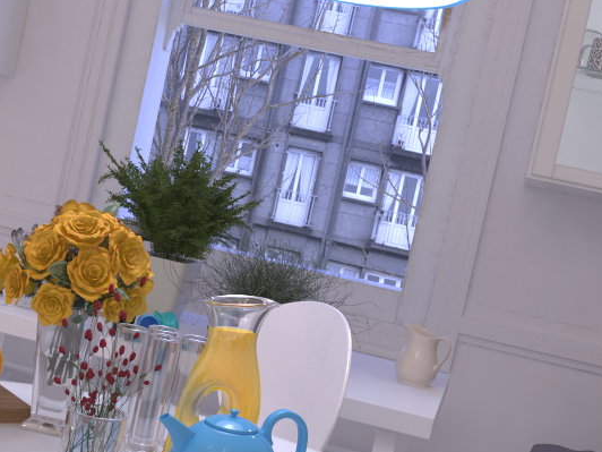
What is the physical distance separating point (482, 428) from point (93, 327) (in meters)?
2.03

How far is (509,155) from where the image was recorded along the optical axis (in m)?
3.22

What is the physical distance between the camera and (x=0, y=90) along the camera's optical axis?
11.7 feet

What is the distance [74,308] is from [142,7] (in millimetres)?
2236

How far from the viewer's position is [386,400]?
2.36 meters

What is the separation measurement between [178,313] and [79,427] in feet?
5.53

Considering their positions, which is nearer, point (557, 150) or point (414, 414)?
point (414, 414)

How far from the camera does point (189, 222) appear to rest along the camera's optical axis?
284 centimetres

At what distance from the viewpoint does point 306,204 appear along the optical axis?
6764 millimetres

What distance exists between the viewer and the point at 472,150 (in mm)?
3248

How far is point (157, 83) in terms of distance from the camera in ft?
11.9

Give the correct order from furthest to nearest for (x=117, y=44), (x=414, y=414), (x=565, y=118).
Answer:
(x=117, y=44)
(x=565, y=118)
(x=414, y=414)

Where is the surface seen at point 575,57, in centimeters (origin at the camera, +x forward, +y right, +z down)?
(280, 77, -47)

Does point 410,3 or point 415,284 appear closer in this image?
point 410,3

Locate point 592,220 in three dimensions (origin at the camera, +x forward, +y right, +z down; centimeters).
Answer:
(317, 93, -2)

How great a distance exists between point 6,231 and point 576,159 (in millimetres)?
1966

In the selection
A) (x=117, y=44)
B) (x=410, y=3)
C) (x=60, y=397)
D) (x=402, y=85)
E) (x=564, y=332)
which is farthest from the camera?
(x=402, y=85)

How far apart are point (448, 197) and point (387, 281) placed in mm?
3385

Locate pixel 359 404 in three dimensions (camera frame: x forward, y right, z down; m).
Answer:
(2.29, 0.13, 0.41)

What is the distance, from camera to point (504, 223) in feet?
10.6

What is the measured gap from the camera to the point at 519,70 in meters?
3.22

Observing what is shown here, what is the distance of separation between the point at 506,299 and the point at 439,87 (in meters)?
3.57

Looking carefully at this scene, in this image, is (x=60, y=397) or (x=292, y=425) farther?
(x=292, y=425)
